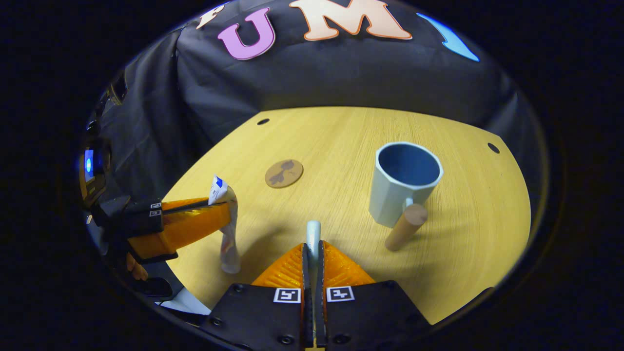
camera to the point at (389, 70) distance pls
Use centimeters. Roughly is fine. Answer: 34
How far is the point at (252, 205) from me, looking through this camera in centimeters? Roughly is fine. Answer: 28
What is the depth value of the point at (181, 167) in centimeters? Roughly is fine. Answer: 72
